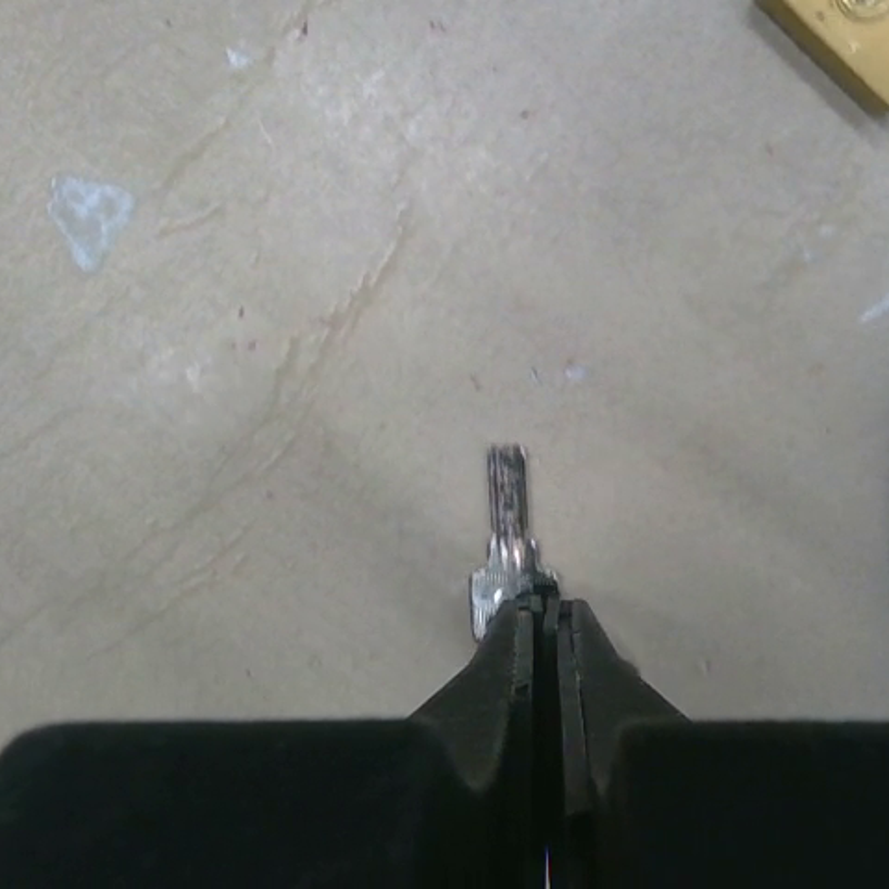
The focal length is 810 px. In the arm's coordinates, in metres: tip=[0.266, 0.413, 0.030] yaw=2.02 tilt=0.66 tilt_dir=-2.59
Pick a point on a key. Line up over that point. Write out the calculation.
Key: at (506, 521)
Where the gripper would land: (554, 577)
Gap right in the picture ≈ -0.010 m
Gap up in the picture ≈ 0.011 m
Picture right, in the arm's axes = (cos(yaw), sin(yaw)) = (cos(2.02), sin(2.02)) = (-0.434, 0.901)
Picture up, in the arm's axes = (-sin(yaw), cos(yaw)) = (-0.901, -0.434)
Move = gap right × picture right + gap up × picture up = -0.010 × (-0.434, 0.901) + 0.011 × (-0.901, -0.434) = (-0.006, -0.014) m
Goal = tip + move = (0.266, 0.413) + (-0.006, -0.014) = (0.260, 0.399) m
Length of the move = √((-0.006)² + (-0.014)²) = 0.015 m
Lined up already (within 0.02 m)? 0.015 < 0.02, so yes
